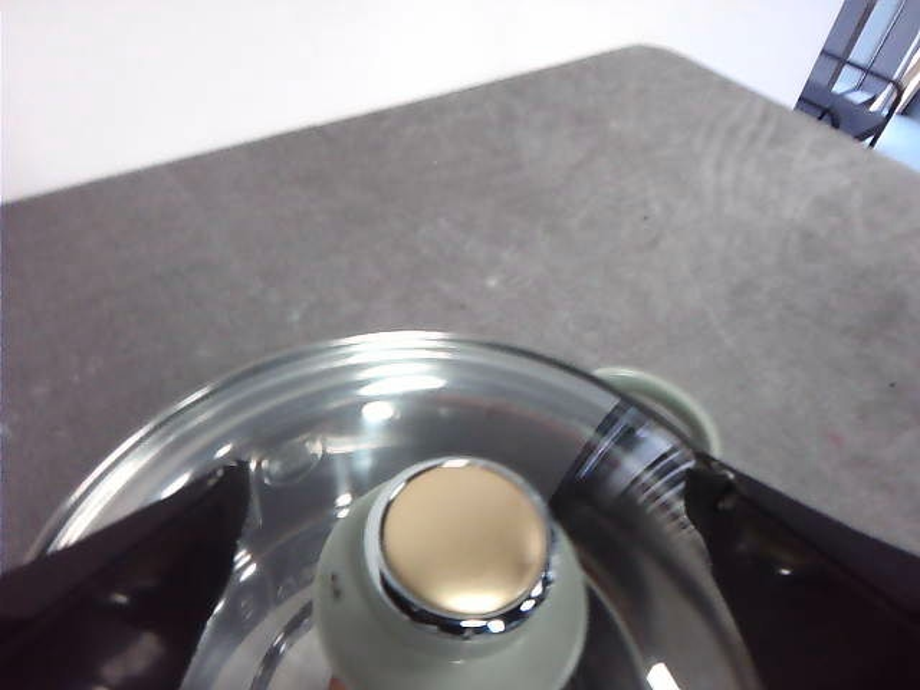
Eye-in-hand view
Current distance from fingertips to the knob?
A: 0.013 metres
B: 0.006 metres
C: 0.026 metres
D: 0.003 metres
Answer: C
